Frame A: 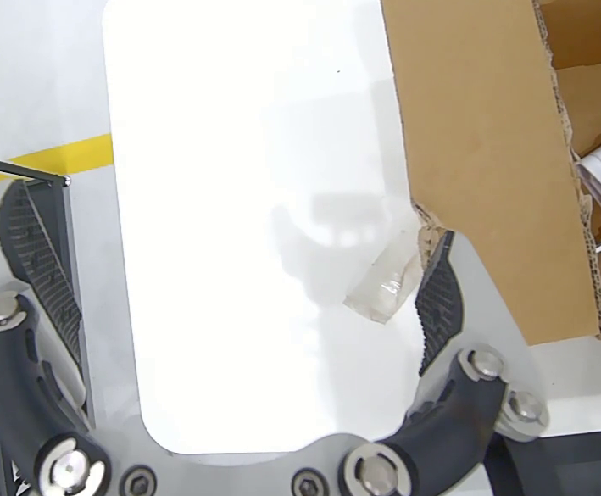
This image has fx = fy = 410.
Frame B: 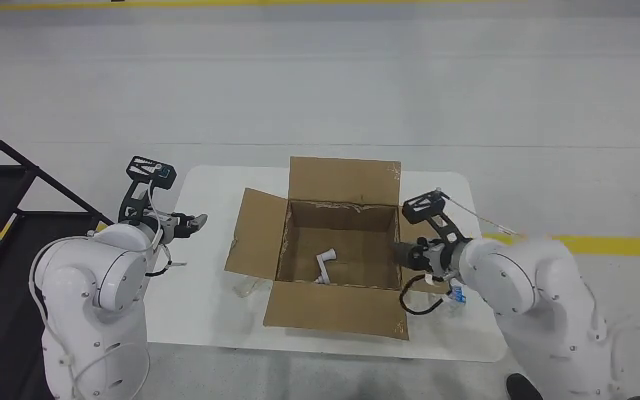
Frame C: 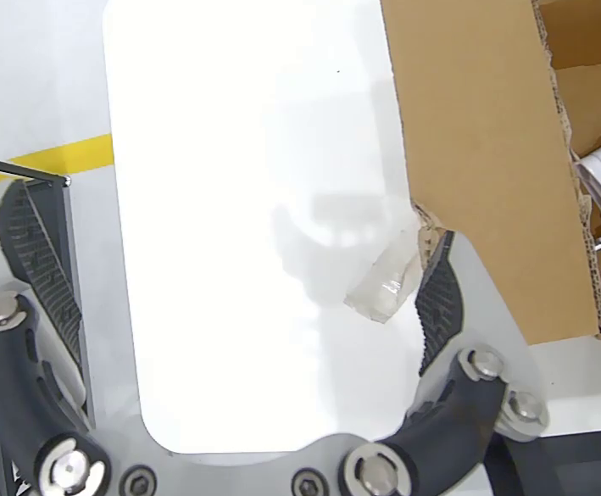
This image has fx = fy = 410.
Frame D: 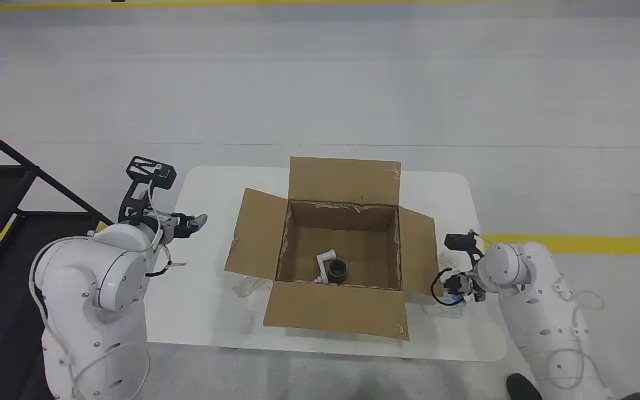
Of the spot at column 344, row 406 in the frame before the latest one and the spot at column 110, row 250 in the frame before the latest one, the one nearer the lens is the spot at column 344, row 406 in the frame before the latest one.
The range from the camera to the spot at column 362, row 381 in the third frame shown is 45.5 cm.
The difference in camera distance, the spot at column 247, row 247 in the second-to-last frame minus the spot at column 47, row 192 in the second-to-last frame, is -58.4 cm.
